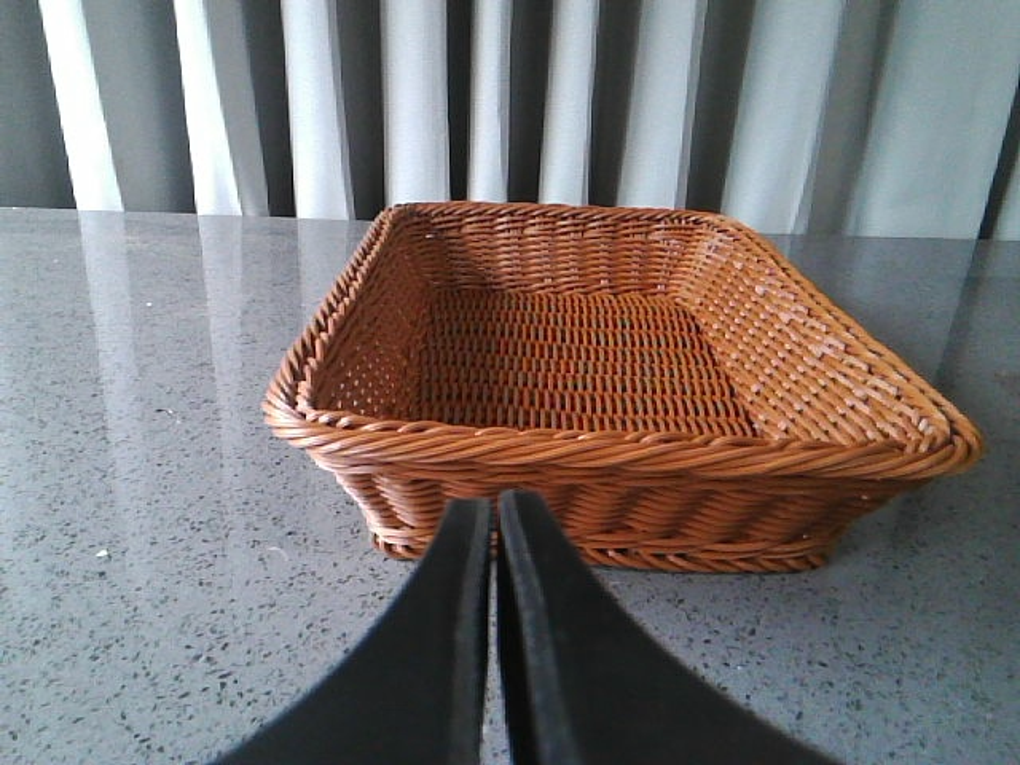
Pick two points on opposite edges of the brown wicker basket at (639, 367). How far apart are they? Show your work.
Physical size ≈ 24.0 cm
Edges: (277, 373), (948, 401)
Apparent size = sqrt((948 - 277)^2 + (401 - 373)^2) = 672 px
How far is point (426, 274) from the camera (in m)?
0.54
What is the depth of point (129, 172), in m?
0.75
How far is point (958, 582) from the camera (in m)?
0.29
